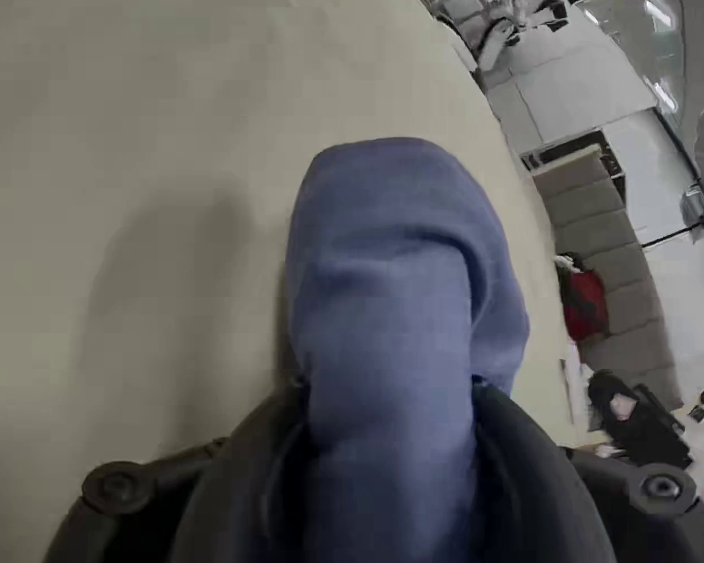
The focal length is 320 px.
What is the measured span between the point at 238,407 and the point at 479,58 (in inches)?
111.74

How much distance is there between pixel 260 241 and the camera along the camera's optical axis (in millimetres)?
138

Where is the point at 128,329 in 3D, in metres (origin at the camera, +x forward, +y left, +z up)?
(0.090, 0.073, -0.019)

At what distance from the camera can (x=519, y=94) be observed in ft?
8.41

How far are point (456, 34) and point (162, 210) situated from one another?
2.65m

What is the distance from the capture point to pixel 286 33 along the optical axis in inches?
6.92

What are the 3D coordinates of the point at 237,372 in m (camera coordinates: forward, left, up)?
(0.117, 0.044, -0.036)

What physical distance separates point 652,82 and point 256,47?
10.06 metres

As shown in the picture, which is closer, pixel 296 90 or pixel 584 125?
pixel 296 90

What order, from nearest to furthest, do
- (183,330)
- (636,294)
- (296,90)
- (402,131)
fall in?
(183,330), (296,90), (402,131), (636,294)

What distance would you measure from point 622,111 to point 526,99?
997 mm

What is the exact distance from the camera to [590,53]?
6.567ft

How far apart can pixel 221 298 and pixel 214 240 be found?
0.02 metres

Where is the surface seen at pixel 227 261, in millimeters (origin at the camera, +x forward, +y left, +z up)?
(124, 50, 7)

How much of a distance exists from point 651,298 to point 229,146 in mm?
1267

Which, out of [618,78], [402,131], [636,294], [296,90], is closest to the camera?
[296,90]

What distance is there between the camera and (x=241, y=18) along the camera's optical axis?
145 mm

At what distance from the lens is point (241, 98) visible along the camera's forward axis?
5.52 inches

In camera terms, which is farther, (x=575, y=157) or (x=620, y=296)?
(x=575, y=157)

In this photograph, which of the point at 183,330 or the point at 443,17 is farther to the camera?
the point at 443,17

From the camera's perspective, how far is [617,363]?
2.668 feet

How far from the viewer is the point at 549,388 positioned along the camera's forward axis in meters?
0.52

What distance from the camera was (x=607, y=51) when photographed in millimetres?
1861
